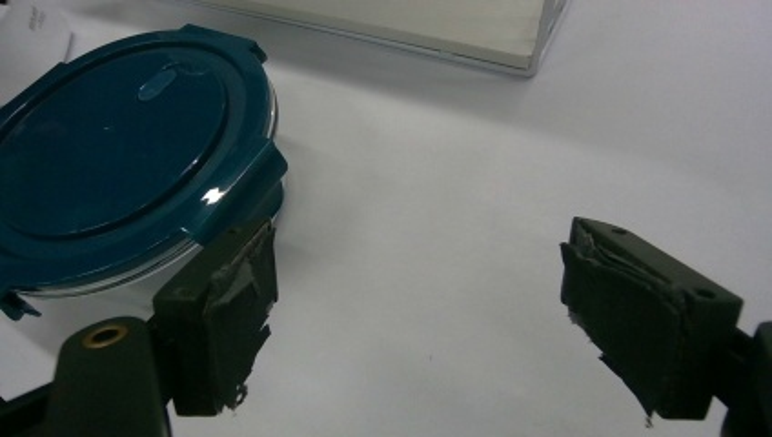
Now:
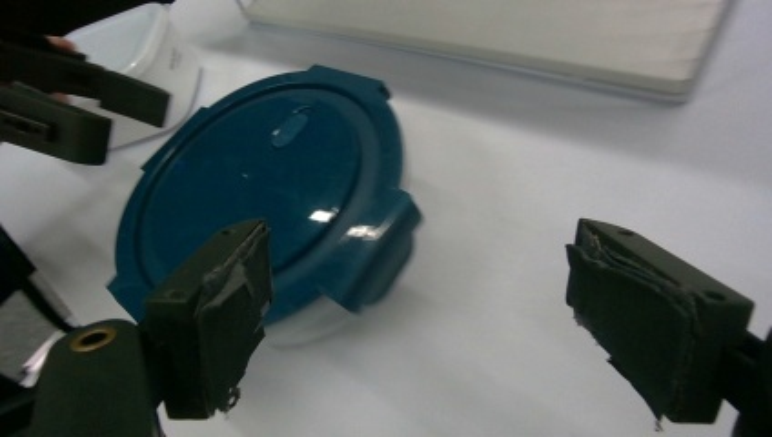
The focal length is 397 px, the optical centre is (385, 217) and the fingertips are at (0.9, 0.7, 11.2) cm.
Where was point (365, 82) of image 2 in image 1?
[237, 42]
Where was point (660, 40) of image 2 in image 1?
[511, 23]
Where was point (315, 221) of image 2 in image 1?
[177, 169]
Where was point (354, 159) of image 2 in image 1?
[220, 111]
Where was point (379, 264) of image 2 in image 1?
[245, 206]
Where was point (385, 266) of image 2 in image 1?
[251, 209]
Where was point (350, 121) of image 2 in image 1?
[219, 76]
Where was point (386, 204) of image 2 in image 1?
[250, 151]
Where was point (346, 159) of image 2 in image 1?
[213, 111]
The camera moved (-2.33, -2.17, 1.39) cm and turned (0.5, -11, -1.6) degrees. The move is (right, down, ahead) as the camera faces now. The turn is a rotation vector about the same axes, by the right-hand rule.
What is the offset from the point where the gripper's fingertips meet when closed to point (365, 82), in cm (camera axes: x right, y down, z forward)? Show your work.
Match in image 1: (237, 42)
Lens distortion: small
Corrected for the turn = (237, 42) rotated by (-0.5, 11, 1.6) degrees = (324, 52)
Parallax in x = 324 - 365 = -41 px
Pixels from centre = 324 - 385 = -61 px
Depth = (focal length * move right - pixels from centre * move ahead) / parallax = (397 * (-2.33) - (-61) * 1.39) / (-41) = (-925.01 - (-84.79)) / (-41) = -840.22 / (-41) = 20.5 cm
Right of the camera = (x - centre x) * depth / focal length = (365 - 385) * 20.5 / 397 = -1.0 cm
Down from the camera = (y - centre y) * depth / focal length = (82 - 217) * 20.5 / 397 = -7.0 cm
Offset = (right, down, depth) - fingertips = (-1.0, -7.0, 20.5) - (0.9, 0.7, 11.2) = (-1.9, -7.7, 9.3) cm
Would the fingertips close on that exact spot? no
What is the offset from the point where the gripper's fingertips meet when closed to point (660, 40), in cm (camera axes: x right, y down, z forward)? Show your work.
Match in image 1: (511, 23)
Lens distortion: small
Corrected for the turn = (511, 23) rotated by (-0.5, 11, 1.6) degrees = (607, 16)
Parallax in x = 607 - 660 = -53 px
Pixels from centre = 607 - 385 = 222 px
Depth = (focal length * move right - pixels from centre * move ahead) / parallax = (397 * (-2.33) - 222 * 1.39) / (-53) = (-925.01 - 308.58) / (-53) = -1233.59 / (-53) = 23.3 cm
Right of the camera: about 16.3 cm
Down from the camera: about -10.5 cm
Offset = (right, down, depth) - fingertips = (16.3, -10.5, 23.3) - (0.9, 0.7, 11.2) = (15.4, -11.2, 12.1) cm
Would the fingertips close on that exact spot? no
